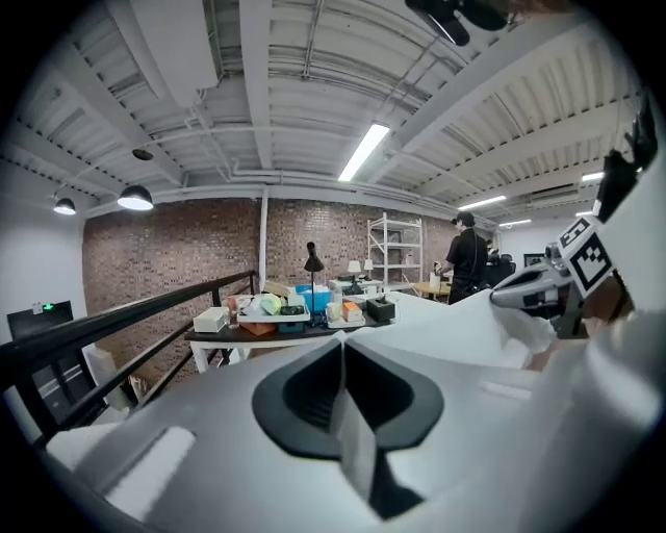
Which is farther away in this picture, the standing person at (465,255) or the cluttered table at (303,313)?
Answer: The standing person is further away.
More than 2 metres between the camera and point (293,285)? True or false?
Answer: true
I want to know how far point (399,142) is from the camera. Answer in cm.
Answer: The camera is 180.0 centimetres from point (399,142).
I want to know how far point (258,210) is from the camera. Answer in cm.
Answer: About 272.0 centimetres from the camera.
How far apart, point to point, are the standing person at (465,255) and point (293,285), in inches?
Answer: It's about 104.5 inches.
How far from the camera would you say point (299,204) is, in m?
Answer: The depth is 2.940 metres.
